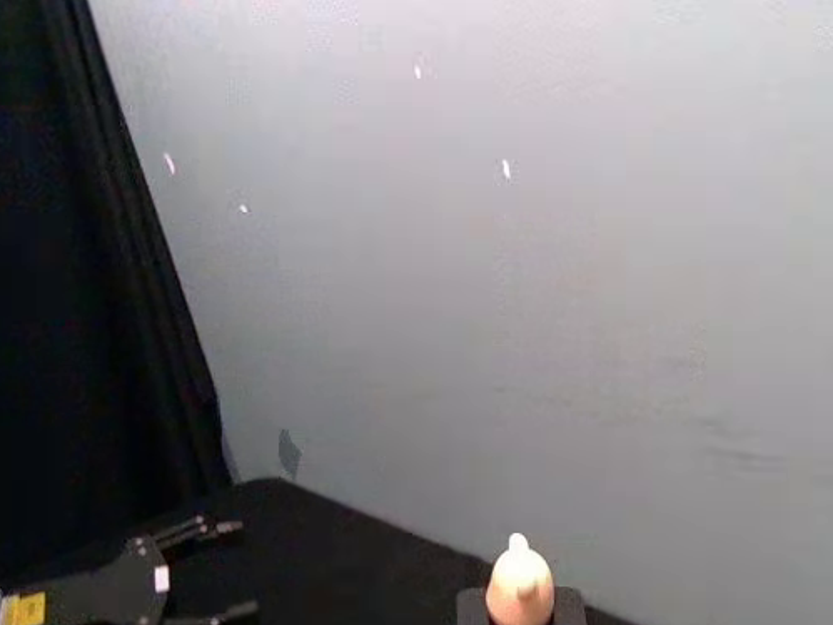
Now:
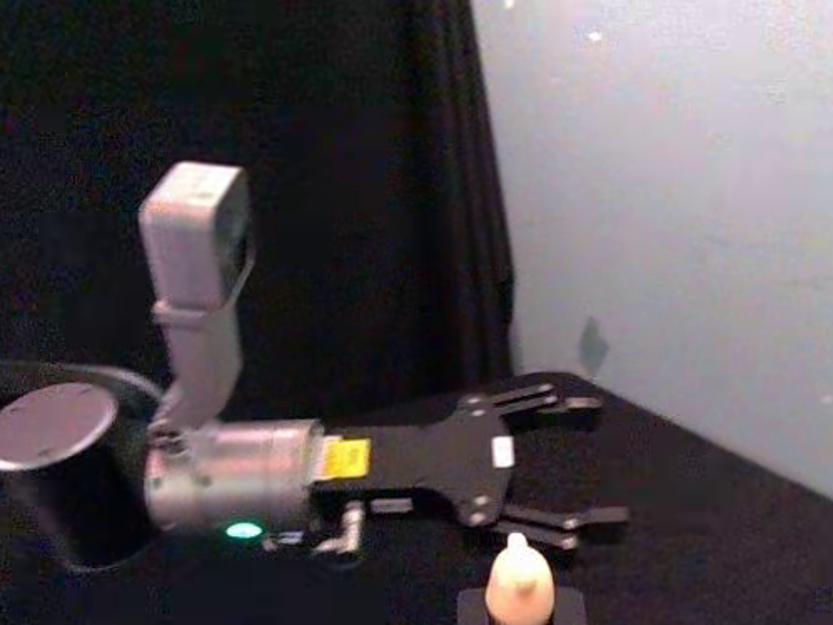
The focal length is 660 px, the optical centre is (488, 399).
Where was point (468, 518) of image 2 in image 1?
out of view
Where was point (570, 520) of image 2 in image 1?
[213, 620]
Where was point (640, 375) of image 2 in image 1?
[327, 474]
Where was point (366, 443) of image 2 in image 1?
[42, 596]
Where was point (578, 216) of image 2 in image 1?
[257, 347]
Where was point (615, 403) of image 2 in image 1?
[312, 500]
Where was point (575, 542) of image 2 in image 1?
out of view
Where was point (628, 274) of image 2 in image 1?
[303, 394]
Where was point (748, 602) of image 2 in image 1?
out of view
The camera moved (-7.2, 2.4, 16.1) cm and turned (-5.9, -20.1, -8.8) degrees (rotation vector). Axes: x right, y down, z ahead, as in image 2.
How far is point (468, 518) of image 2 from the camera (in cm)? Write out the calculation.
Same point in image 1: out of view, so can't triangulate
Depth ≈ 29.4 cm
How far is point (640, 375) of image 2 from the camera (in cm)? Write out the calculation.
Same point in image 1: (327, 474)
Lens distortion: small
Without the rotation = (327, 474) rotated by (5.9, 20.1, 8.8) degrees = (557, 397)
Shift in x = 557 − 640 = -83 px
Pixels from centre = 557 − 488 = 69 px
Depth = (focal length × move right − pixels from centre × move ahead) ÷ shift = (660 × (-7.2) − 69 × 16.1) ÷ (-83) = (-4752 − 1110.9) ÷ (-83) = -5862.9 ÷ (-83) = 70.6 cm
